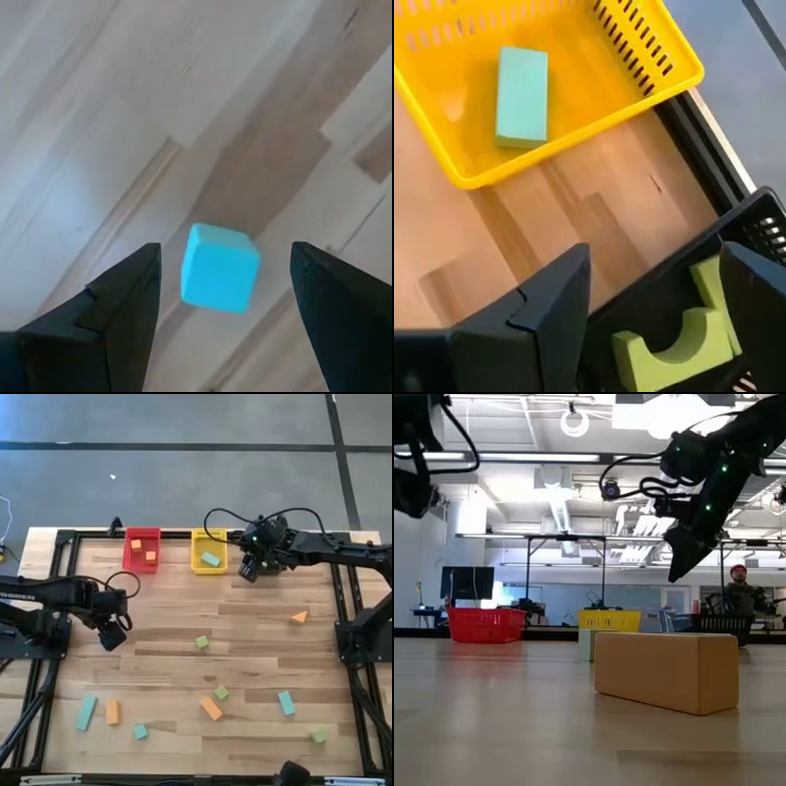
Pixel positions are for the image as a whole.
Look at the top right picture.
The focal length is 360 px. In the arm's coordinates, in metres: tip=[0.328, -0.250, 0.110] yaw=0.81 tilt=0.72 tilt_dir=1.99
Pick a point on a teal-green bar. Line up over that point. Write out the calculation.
Teal-green bar: at (522, 95)
Spot straight below the gripper: (582, 281)
Error right in the picture: about -0.046 m
Error up in the picture: about 0.107 m
Picture right, in the arm's axes = (cos(yaw), sin(yaw)) = (cos(0.81), sin(0.81)) = (0.689, 0.724)
Picture up, in the arm's axes = (-sin(yaw), cos(yaw)) = (-0.724, 0.689)
Move = error right * picture right + error up * picture up = -0.046 * (0.689, 0.724) + 0.107 * (-0.724, 0.689) = (-0.109, 0.040) m
Goal = tip + move = (0.328, -0.250) + (-0.109, 0.040) = (0.219, -0.210) m
Length of the move = sqrt((-0.109)^2 + 0.040^2) = 0.116 m
Lined up before the move (within 0.02 m)? 0.116 >= 0.02, so no
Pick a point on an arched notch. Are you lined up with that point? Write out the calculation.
Arched notch: at (668, 333)
Spot straight below the gripper: (582, 281)
Error right in the picture: about 0.057 m
Error up in the picture: about -0.030 m
Picture right, in the arm's axes = (cos(yaw), sin(yaw)) = (cos(0.81), sin(0.81)) = (0.689, 0.724)
Picture up, in the arm's axes = (-sin(yaw), cos(yaw)) = (-0.724, 0.689)
Move = error right * picture right + error up * picture up = 0.057 * (0.689, 0.724) + (-0.030) * (-0.724, 0.689) = (0.061, 0.021) m
Goal = tip + move = (0.328, -0.250) + (0.061, 0.021) = (0.389, -0.229) m
Length of the move = sqrt(0.061^2 + 0.021^2) = 0.065 m
Lined up (within 0.02 m)? 0.065 >= 0.02, so no
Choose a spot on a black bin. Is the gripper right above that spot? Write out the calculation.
Black bin: at (762, 235)
Spot straight below the gripper: (582, 281)
Error right in the picture: about 0.110 m
Error up in the picture: about 0.030 m
Picture right, in the arm's axes = (cos(yaw), sin(yaw)) = (cos(0.81), sin(0.81)) = (0.689, 0.724)
Picture up, in the arm's axes = (-sin(yaw), cos(yaw)) = (-0.724, 0.689)
Move = error right * picture right + error up * picture up = 0.110 * (0.689, 0.724) + 0.030 * (-0.724, 0.689) = (0.054, 0.100) m
Goal = tip + move = (0.328, -0.250) + (0.054, 0.100) = (0.382, -0.150) m
Length of the move = sqrt(0.054^2 + 0.100^2) = 0.114 m
Lined up (within 0.02 m)? 0.114 >= 0.02, so no
